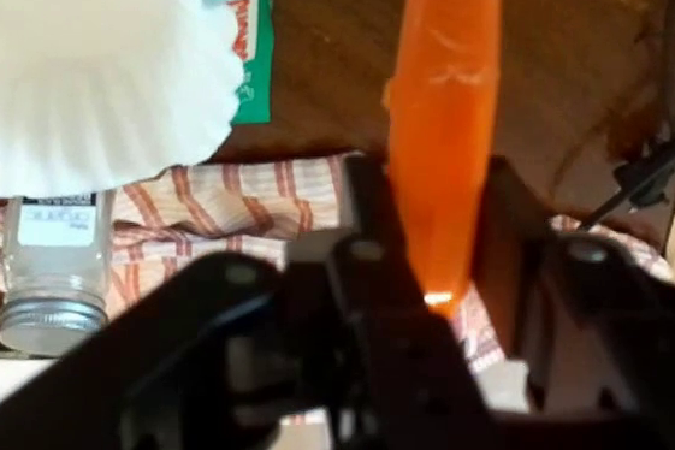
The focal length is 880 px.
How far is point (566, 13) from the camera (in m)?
0.357
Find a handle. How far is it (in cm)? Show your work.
Pixel: (444, 84)
Endpoints: (386, 93), (495, 106)
Span in pixels = sqrt((495 - 386)^2 + (106 - 93)^2) = 110 px
Actual span ≈ 1.9 cm
Depth = focal length * actual span / span in pixels = 880 * 1.9 / 110 = 15.2 cm
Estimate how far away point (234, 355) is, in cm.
11.2
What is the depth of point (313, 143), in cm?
44.0
